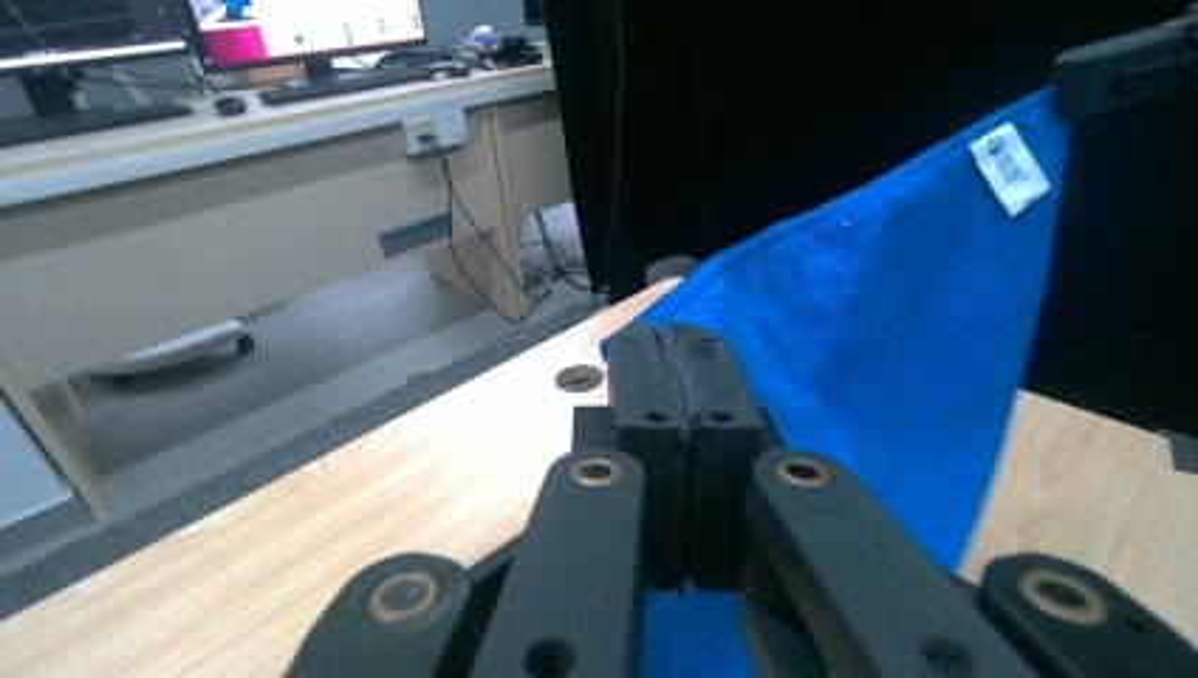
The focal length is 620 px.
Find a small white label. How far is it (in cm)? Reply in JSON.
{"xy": [1010, 165], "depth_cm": 24.1}
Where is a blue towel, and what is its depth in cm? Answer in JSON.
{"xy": [888, 402], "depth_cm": 20.9}
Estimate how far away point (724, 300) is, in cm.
18.3
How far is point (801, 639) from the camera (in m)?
0.07
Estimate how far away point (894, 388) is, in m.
0.21
